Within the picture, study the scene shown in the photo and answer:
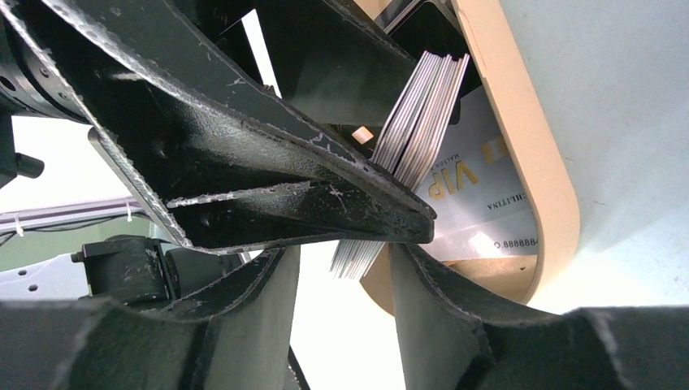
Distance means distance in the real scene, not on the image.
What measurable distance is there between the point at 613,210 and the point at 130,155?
16.1cm

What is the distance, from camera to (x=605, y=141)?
127 millimetres

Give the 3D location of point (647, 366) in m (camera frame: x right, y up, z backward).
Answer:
(0.026, -0.015, -0.030)

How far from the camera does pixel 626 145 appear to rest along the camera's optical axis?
12.3cm

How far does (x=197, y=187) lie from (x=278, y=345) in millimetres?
54

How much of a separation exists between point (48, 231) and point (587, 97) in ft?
2.62

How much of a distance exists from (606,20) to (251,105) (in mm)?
127

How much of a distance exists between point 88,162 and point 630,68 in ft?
2.36

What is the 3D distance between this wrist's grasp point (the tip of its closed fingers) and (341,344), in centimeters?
16.3

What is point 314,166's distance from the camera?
0.319 feet

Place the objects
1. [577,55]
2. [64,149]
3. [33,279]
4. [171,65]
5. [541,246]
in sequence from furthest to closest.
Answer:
[64,149], [33,279], [577,55], [541,246], [171,65]

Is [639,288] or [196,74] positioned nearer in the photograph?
[196,74]

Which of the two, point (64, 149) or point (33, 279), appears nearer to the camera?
point (33, 279)

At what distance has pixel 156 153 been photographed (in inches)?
3.93

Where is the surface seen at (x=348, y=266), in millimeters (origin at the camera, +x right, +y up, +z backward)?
(0, -28, -138)

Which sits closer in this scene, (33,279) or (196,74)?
(196,74)

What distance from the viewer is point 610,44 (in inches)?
4.82

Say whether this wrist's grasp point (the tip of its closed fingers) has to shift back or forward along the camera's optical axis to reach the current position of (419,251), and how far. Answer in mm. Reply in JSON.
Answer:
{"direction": "back", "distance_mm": 37}

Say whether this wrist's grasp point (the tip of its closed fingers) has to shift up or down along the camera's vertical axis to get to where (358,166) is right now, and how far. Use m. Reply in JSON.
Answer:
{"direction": "up", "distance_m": 0.025}

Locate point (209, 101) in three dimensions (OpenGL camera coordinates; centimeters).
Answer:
(-3.2, 2.2, -8.0)

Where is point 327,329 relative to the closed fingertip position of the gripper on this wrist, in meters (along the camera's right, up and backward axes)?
(-0.015, -0.095, -0.141)

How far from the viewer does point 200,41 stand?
0.271 feet

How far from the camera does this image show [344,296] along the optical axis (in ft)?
0.87

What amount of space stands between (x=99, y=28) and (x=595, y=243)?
0.17m

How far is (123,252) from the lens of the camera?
351 mm

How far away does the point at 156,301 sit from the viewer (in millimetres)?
353

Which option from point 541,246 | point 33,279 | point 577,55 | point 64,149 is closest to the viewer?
point 541,246
